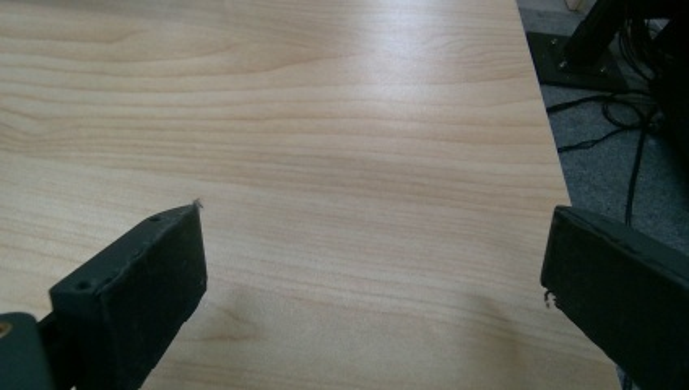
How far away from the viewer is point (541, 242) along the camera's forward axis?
0.142m
